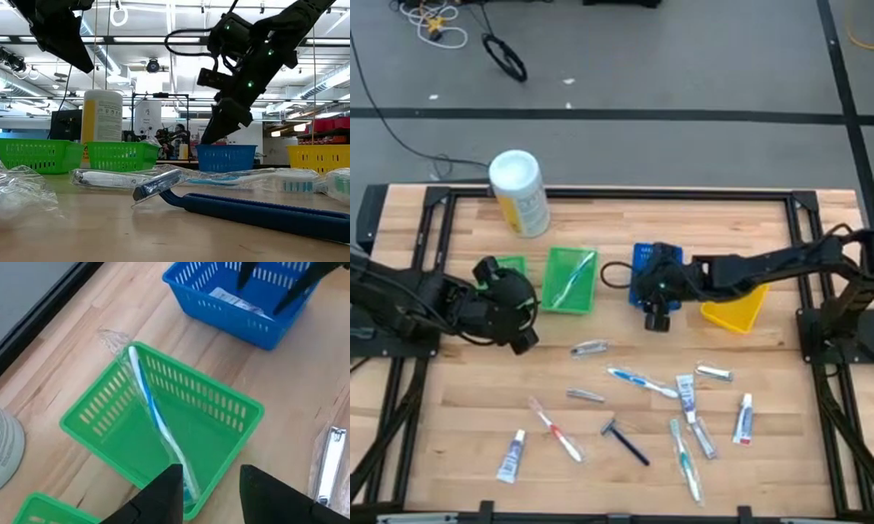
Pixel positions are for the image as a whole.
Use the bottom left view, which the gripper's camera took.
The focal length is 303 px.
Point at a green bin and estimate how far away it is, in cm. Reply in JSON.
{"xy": [234, 402], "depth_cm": 26.4}
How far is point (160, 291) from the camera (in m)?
0.407
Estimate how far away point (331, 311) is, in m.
0.351
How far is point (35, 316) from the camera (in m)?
0.398
